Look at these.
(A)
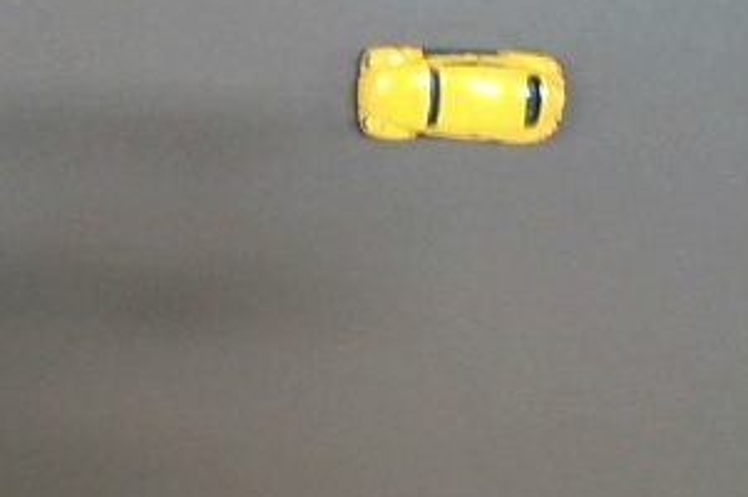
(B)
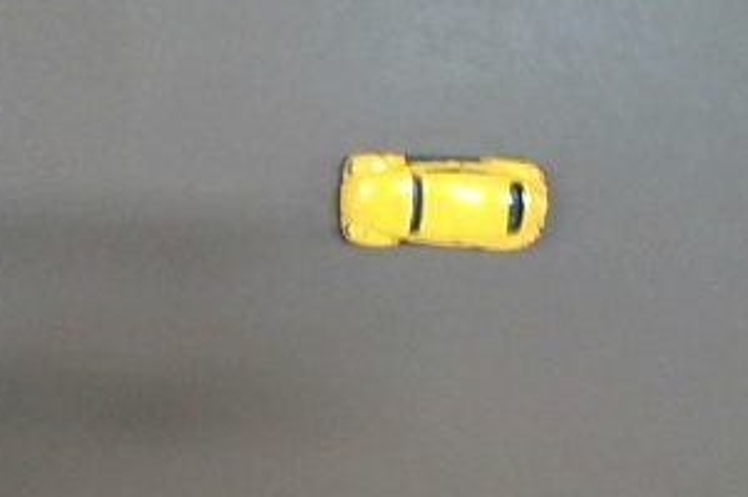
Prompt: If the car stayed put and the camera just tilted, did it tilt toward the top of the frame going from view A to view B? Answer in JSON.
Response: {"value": "yes"}

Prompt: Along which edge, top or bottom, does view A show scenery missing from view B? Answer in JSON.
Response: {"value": "bottom"}

